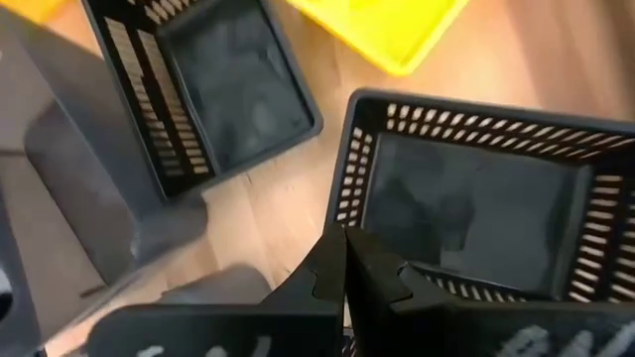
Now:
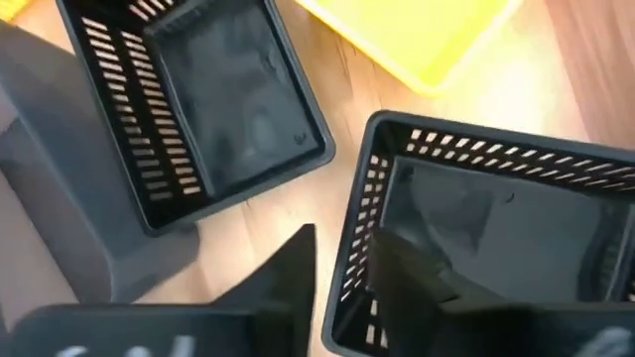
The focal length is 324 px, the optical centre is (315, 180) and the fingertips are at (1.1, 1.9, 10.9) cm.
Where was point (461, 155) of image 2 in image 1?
[434, 128]
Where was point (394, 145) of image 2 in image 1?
[376, 122]
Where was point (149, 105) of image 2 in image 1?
[163, 97]
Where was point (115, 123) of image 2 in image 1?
[136, 110]
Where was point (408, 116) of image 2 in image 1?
[383, 92]
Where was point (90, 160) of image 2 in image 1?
[114, 141]
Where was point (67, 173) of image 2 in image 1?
[96, 150]
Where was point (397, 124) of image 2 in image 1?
[375, 100]
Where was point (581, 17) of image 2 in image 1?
[532, 4]
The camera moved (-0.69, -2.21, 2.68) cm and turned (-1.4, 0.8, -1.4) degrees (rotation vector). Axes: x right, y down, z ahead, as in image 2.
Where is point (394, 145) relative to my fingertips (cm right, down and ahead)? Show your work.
In image 1: (376, 122)
Lens distortion: small
Without the rotation = (376, 122) rotated by (1.4, -0.8, 1.4) degrees = (373, 115)
Disparity in y = 115 - 145 = -30 px
Pixels from centre = 115 - 180 = -65 px
Depth = (focal length * move down - pixels from centre * move ahead) / disparity = (324 * (-2.21) - (-65) * 2.68) / (-30) = (-716.04 - (-174.2)) / (-30) = -541.84 / (-30) = 18.1 cm
Right of the camera = (x - centre x) * depth / focal length = (394 - 315) * 18.1 / 324 = 4.4 cm
Down from the camera = (y - centre y) * depth / focal length = (145 - 180) * 18.1 / 324 = -2.0 cm
Offset = (right, down, depth) - fingertips = (4.4, -2.0, 18.1) - (1.1, 1.9, 10.9) = (3.3, -3.9, 7.2) cm
Between the fingers? no
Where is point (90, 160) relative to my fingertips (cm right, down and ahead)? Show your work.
In image 1: (114, 141)
Lens distortion: small
Without the rotation = (114, 141) rotated by (1.4, -0.8, 1.4) degrees = (108, 128)
Disparity in y = 128 - 160 = -32 px
Pixels from centre = 128 - 180 = -52 px
Depth = (focal length * move down - pixels from centre * move ahead) / disparity = (324 * (-2.21) - (-52) * 2.68) / (-32) = (-716.04 - (-139.36)) / (-32) = -576.68 / (-32) = 18.0 cm
Right of the camera = (x - centre x) * depth / focal length = (90 - 315) * 18.0 / 324 = -12.5 cm
Down from the camera = (y - centre y) * depth / focal length = (160 - 180) * 18.0 / 324 = -1.1 cm
Offset = (right, down, depth) - fingertips = (-12.5, -1.1, 18.0) - (1.1, 1.9, 10.9) = (-13.6, -3.0, 7.1) cm
Between the fingers? no
